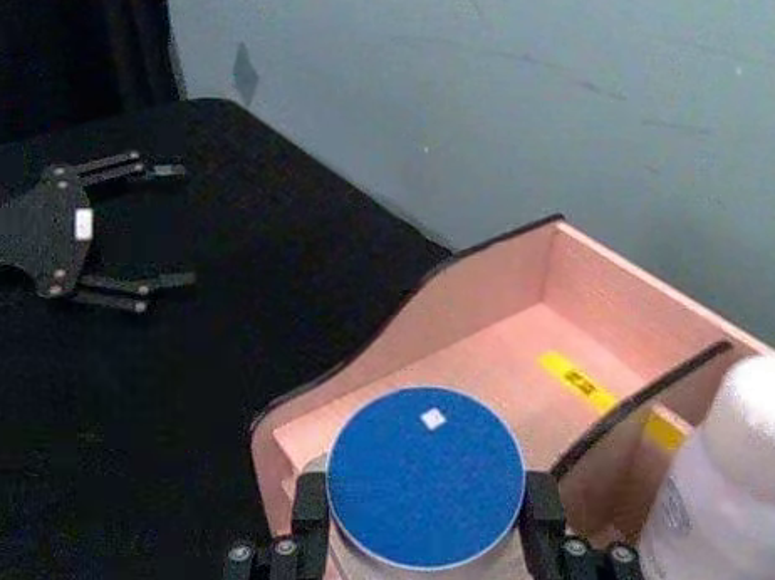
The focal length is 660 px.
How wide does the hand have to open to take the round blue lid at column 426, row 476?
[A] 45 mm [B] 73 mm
A
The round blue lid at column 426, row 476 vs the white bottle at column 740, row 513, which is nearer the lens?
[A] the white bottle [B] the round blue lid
B
